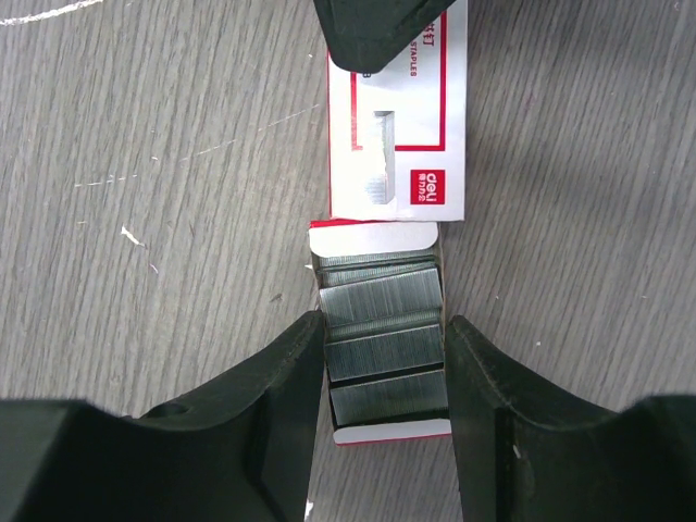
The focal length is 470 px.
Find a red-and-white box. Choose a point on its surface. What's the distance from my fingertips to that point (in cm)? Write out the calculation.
Where the fingertips would meet: pixel (382, 324), depth ≈ 14.9 cm
Red-and-white box: pixel (396, 109), depth ≈ 13.2 cm
Ahead = object depth − fingertip depth = 13.2 − 14.9 = -1.7 cm
Right of the fingertips ≈ 0.4 cm
Down from the fingertips ≈ -6.2 cm
Distance = √(ahead² + right² + down²) = √((-1.7)² + 0.4² + (-6.2)²) = 6.4 cm
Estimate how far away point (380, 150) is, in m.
0.134
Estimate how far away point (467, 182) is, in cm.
14.7
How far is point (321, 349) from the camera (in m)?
0.137
